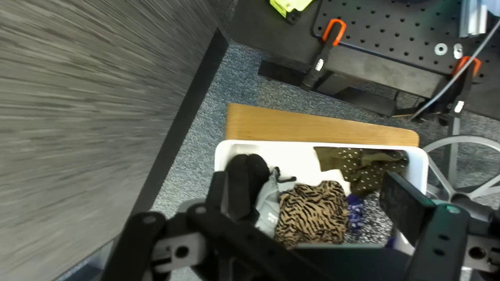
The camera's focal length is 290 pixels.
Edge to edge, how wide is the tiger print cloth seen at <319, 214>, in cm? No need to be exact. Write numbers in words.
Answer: Sixteen centimetres.
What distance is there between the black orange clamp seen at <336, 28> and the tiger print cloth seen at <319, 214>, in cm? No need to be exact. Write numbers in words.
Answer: Thirty-eight centimetres.
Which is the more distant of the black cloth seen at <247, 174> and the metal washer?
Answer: The black cloth.
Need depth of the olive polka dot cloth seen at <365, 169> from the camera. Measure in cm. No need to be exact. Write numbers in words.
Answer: Sixty-two centimetres.
